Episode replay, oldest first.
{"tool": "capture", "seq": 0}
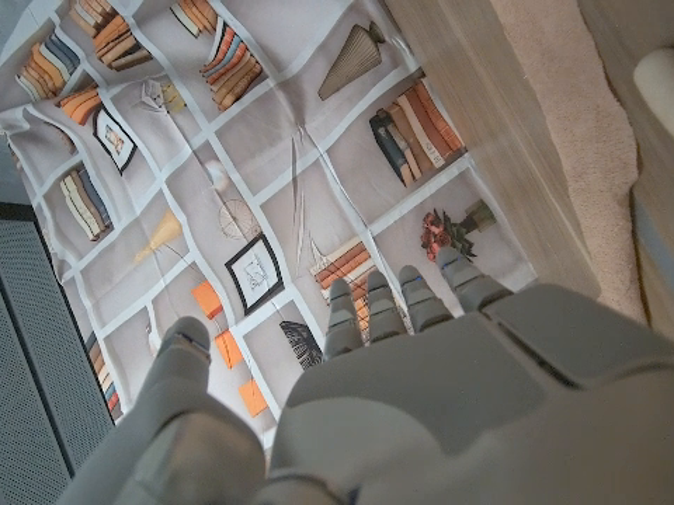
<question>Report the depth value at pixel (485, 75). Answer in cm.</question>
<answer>Approx. 32.1 cm.</answer>
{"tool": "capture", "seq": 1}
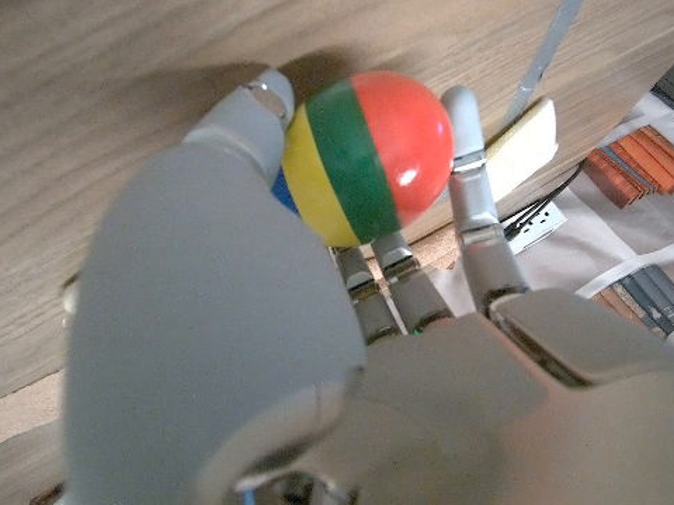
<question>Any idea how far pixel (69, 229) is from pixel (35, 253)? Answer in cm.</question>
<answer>Approx. 1.8 cm.</answer>
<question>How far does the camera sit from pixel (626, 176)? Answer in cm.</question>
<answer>Approx. 49.7 cm.</answer>
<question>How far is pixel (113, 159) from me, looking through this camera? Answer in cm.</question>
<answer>Approx. 11.4 cm.</answer>
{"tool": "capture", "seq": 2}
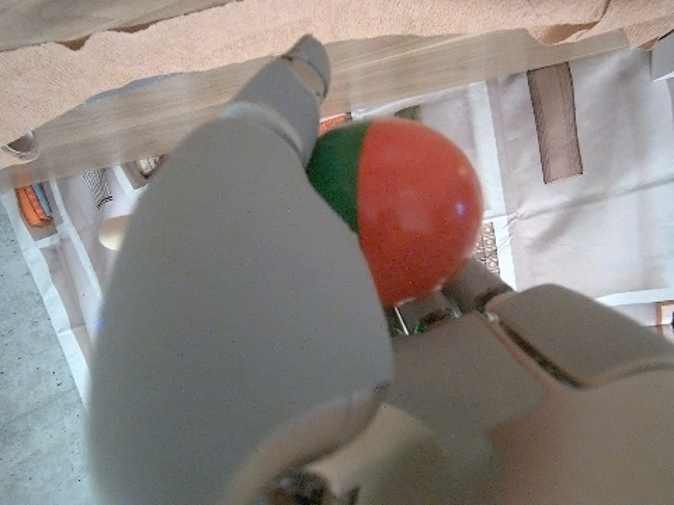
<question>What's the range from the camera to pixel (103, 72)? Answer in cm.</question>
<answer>Approx. 26.3 cm.</answer>
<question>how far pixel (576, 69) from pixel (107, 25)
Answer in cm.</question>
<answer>Approx. 53.4 cm.</answer>
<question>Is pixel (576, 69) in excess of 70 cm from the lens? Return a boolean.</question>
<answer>False</answer>
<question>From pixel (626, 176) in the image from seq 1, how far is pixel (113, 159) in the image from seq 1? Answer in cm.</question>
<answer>Approx. 66.9 cm.</answer>
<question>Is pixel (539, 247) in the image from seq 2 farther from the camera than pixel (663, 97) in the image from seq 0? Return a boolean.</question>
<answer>True</answer>
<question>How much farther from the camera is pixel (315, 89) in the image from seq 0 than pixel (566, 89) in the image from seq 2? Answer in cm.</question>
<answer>12.9 cm.</answer>
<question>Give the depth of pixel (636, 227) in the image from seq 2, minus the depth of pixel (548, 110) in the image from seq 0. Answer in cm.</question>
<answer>19.4 cm.</answer>
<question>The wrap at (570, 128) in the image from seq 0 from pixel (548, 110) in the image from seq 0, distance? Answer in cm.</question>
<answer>Approx. 2.2 cm.</answer>
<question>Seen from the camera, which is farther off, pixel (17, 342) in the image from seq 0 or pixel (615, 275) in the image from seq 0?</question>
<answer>Pixel (17, 342) in the image from seq 0.</answer>
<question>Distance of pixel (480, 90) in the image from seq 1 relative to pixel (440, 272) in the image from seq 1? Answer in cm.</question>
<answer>Approx. 37.8 cm.</answer>
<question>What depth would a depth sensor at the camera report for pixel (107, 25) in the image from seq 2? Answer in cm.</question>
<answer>Approx. 21.5 cm.</answer>
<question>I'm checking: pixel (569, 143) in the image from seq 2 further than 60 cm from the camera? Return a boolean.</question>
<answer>False</answer>
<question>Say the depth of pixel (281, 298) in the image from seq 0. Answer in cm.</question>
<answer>Approx. 55.4 cm.</answer>
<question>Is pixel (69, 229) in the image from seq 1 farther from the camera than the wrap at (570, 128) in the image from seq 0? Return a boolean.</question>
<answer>False</answer>
